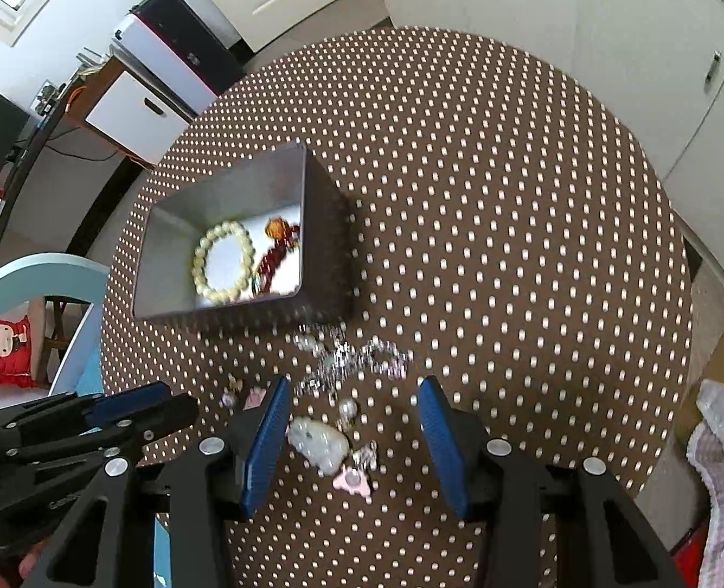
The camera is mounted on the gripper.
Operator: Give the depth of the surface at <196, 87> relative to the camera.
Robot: 49 inches.
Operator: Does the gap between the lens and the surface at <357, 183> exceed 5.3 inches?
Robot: Yes.
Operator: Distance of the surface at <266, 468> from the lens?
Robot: 3 inches.
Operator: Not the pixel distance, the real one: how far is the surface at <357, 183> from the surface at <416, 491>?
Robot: 8 inches.
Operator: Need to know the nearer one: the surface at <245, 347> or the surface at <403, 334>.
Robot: The surface at <403, 334>.
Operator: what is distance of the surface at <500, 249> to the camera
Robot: 8 inches.
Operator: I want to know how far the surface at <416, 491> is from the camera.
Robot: 7 inches.
